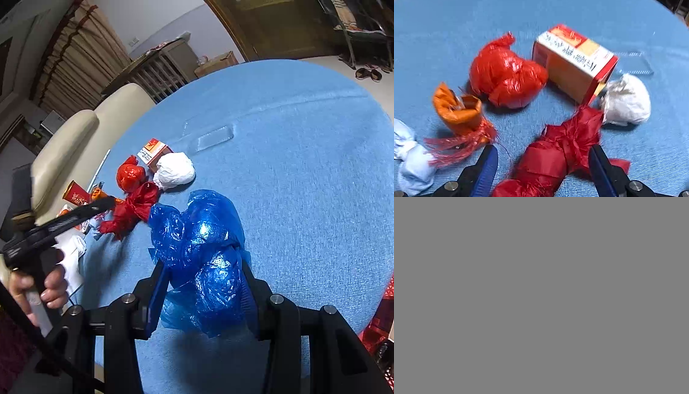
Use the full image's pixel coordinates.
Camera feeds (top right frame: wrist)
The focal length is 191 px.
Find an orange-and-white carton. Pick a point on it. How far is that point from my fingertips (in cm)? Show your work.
Where the fingertips would meet: pixel (541, 149), depth ≈ 13.1 cm
Orange-and-white carton: pixel (573, 61), depth ≈ 17.7 cm
Forward = object depth - fingertip depth = 17.7 - 13.1 = 4.6 cm
Right of the fingertips ≈ 3.1 cm
Down from the fingertips ≈ -7.2 cm
Distance = √(forward² + right² + down²) = √(4.6² + 3.1² + (-7.2)²) = 9.1 cm
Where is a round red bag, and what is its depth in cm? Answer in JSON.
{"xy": [505, 76], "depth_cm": 16.7}
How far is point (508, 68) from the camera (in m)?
0.169
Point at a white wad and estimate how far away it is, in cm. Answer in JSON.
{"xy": [627, 101], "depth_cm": 16.6}
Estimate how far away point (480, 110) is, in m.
0.121
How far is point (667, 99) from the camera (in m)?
0.222
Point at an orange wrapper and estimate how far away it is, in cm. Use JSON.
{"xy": [458, 109], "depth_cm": 12.1}
